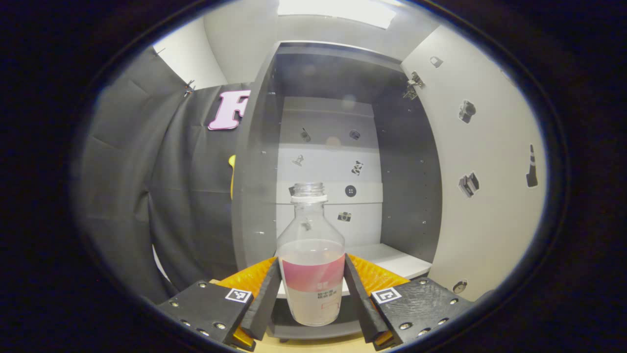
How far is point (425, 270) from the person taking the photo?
0.21 meters

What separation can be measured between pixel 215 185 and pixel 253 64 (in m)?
2.17

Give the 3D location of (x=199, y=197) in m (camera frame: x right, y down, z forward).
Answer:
(-0.556, 0.108, 0.623)

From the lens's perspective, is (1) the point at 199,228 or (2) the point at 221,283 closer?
(2) the point at 221,283

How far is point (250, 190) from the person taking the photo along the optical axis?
21.8cm

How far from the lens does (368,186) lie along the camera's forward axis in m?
0.52

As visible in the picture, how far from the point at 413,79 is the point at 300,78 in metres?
0.35

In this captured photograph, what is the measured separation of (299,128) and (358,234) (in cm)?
47.8

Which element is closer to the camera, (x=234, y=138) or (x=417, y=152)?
(x=417, y=152)

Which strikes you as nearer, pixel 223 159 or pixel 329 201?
pixel 329 201

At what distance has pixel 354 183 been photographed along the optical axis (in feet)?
1.71

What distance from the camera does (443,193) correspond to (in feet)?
0.75

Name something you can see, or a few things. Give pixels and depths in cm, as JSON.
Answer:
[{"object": "bottle", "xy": [311, 254], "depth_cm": 10.5}, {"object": "cabinet", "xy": [337, 147], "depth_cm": 54.4}, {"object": "white shelf", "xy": [391, 260], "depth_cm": 32.0}]

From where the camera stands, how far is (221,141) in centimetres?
71.2

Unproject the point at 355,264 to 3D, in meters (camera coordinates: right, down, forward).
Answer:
(0.038, 0.087, 0.115)

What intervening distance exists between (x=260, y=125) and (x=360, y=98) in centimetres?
49.4

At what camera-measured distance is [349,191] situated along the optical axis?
1.685ft

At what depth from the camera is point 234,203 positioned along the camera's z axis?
17.9cm
